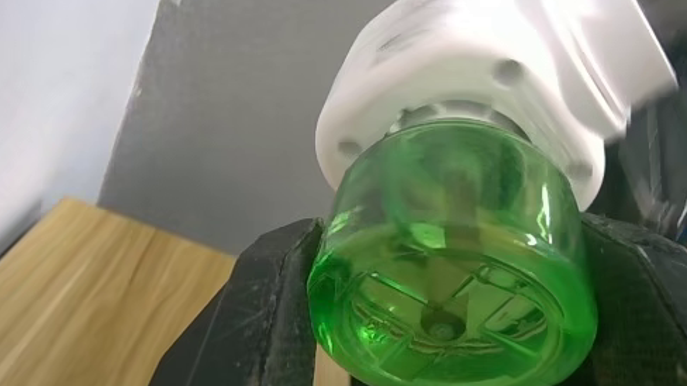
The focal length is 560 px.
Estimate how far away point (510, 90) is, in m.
0.10
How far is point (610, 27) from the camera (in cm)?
11.3
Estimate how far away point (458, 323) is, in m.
0.09
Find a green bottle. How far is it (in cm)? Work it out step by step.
Position in the image: (449, 289)
Opposite edges: (308, 289), (581, 242)
Apparent size = sqrt((581 - 308)**2 + (289 - 242)**2) = 277 px
True size ~ 4.2 cm
Distance = focal length * true size / apparent size = 560 * 4.2 / 277 = 8.5 cm
